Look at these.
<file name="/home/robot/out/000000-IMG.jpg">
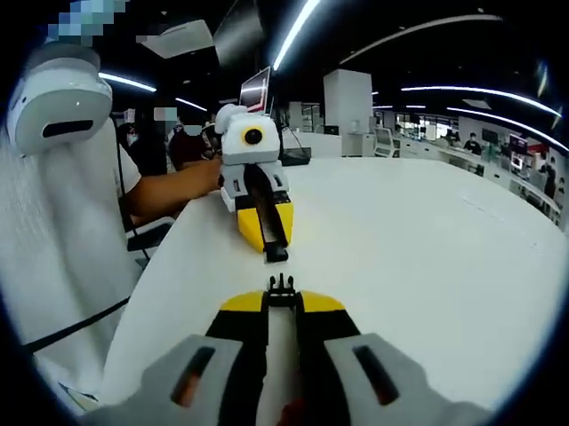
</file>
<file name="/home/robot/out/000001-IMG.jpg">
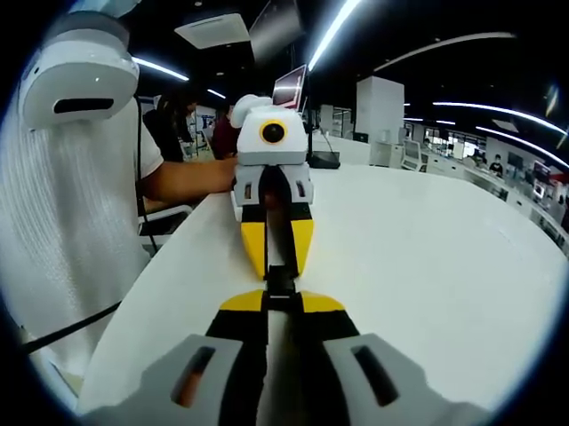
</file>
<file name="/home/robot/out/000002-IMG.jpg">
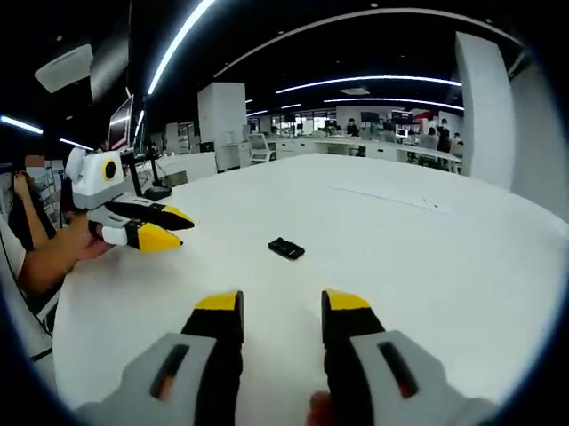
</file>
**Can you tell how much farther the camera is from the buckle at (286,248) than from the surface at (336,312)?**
5.1 inches.

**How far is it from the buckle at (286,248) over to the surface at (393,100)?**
221.9 inches.

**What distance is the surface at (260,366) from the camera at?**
3.6 inches.

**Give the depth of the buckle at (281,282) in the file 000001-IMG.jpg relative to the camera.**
5.5 inches.

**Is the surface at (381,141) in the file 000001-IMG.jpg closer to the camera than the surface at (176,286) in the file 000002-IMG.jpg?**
No.

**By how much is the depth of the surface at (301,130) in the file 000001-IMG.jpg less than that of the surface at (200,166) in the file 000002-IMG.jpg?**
70.2 inches.

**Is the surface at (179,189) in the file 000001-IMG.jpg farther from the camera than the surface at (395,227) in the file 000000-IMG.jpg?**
Yes.

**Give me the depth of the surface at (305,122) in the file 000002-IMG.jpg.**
187.9 inches.

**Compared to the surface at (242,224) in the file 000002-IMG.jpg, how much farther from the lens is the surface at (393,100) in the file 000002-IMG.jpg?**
139.2 inches.

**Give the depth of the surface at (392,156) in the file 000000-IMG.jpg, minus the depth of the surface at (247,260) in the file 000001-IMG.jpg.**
99.4 inches.

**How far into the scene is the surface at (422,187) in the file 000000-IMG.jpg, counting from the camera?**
13.7 inches.

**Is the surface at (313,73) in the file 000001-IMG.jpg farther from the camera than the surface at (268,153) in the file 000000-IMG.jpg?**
Yes.

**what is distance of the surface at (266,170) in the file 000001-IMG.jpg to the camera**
8.4 inches.

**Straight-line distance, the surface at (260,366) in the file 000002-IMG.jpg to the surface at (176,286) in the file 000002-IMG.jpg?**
4.8 inches.

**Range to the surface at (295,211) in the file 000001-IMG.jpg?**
7.0 inches.

